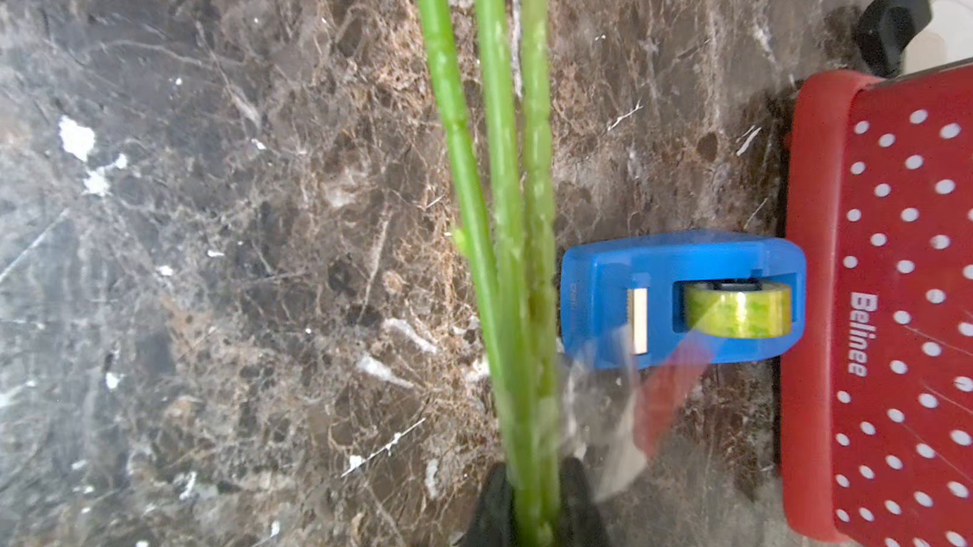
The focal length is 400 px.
Distance from the claw tips to the red polka-dot toaster near (954, 300) is estimated at 21.4 cm.
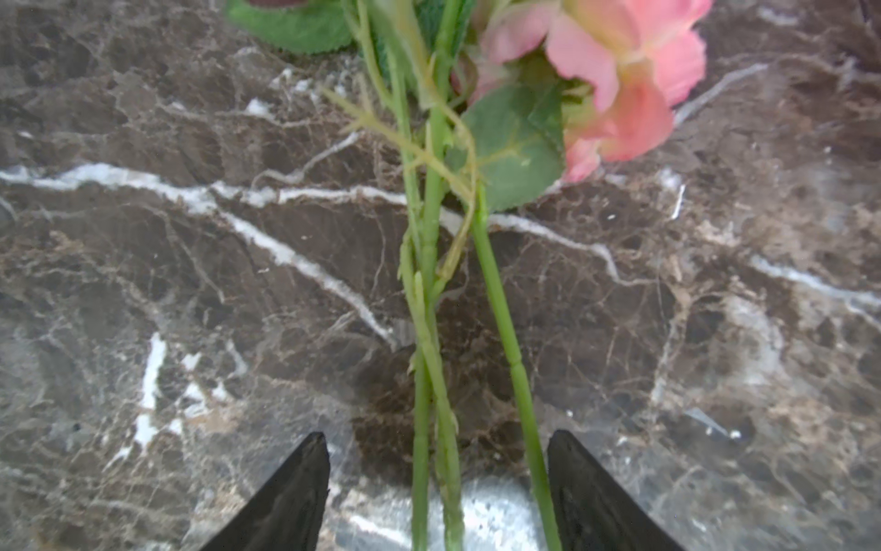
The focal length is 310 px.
Distance from the claw tips to the bouquets near (432, 239) is estimated at 6.2 cm.
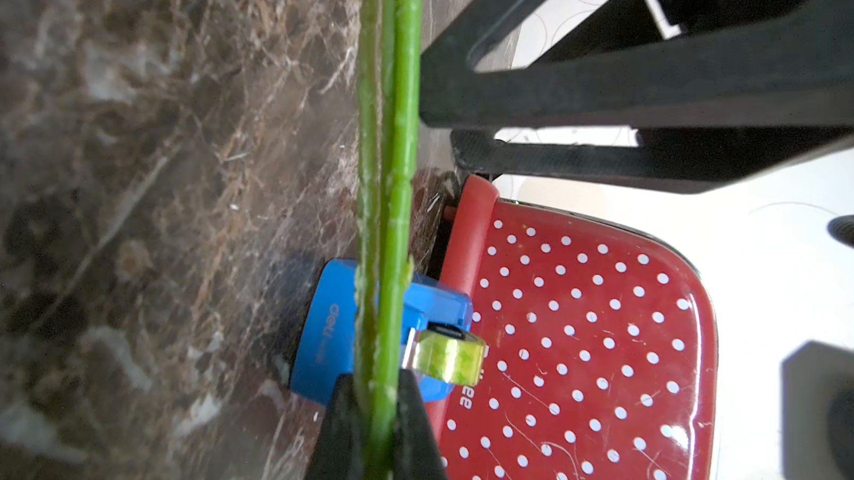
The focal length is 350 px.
Distance from the claw tips to the stems near (397, 144) is estimated at 6.3 cm.
